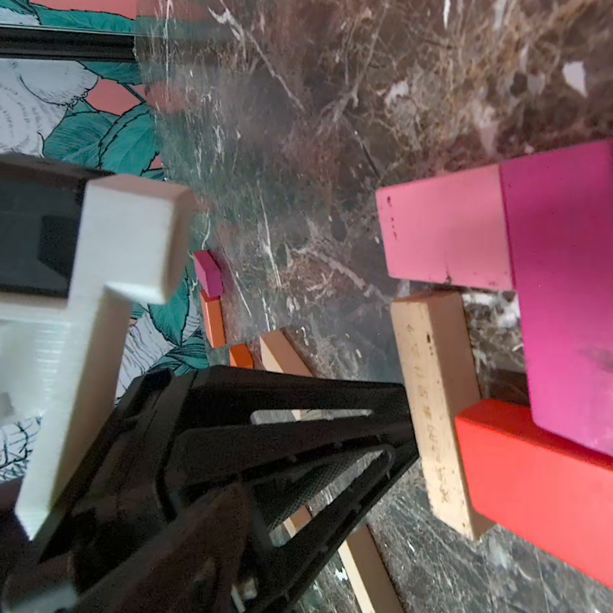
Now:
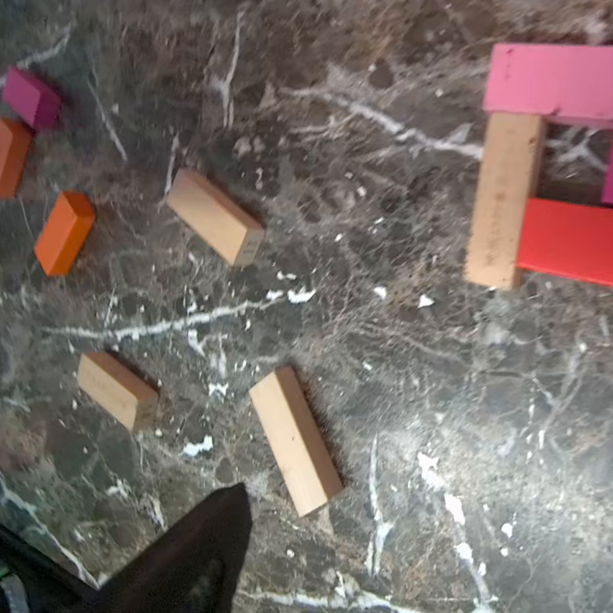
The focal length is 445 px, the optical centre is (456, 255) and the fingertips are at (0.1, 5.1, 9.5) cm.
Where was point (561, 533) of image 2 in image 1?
out of view
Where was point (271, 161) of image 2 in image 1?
[306, 319]
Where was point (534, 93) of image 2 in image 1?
[423, 256]
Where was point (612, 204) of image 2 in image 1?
[550, 437]
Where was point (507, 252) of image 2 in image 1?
[455, 487]
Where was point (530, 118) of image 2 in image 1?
[419, 306]
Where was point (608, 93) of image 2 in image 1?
[496, 247]
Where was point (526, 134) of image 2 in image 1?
[422, 330]
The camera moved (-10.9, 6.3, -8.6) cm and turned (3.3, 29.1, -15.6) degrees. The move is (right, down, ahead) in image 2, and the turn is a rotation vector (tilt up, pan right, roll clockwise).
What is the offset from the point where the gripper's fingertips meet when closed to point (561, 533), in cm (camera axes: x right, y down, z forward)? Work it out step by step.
Same point in image 1: out of view, so can't triangulate
Estimated depth ≈ 20.7 cm
Right of the camera ≈ 4.9 cm
Down from the camera ≈ 12.1 cm
From the fingertips = (right, down, depth) − fingertips = (4.9, 12.1, 20.7) − (0.1, 5.1, 9.5) = (4.8, 7.0, 11.2) cm
Between the fingers? no
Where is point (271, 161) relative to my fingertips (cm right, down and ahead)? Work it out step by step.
Same point in image 1: (306, 319)
Lens distortion: small
Without the rotation = (306, 319) rotated by (-3.3, -29.1, 15.6) degrees = (-59, 277)
Parallax in x = -59 − 271 = -330 px
Pixels from centre = -59 − 456 = -515 px
Depth = (focal length × move right − pixels from centre × move ahead) / parallax = (445 × (-10.9) − (-515) × (-8.6)) / (-330) = (-4850.5 − 4429) / (-330) = -9279.5 / (-330) = 28.1 cm
Right of the camera ≈ -11.7 cm
Down from the camera ≈ -5.5 cm
From the fingertips = (right, down, depth) − fingertips = (-11.7, -5.5, 28.1) − (0.1, 5.1, 9.5) = (-11.8, -10.6, 18.6) cm
Between the fingers? no
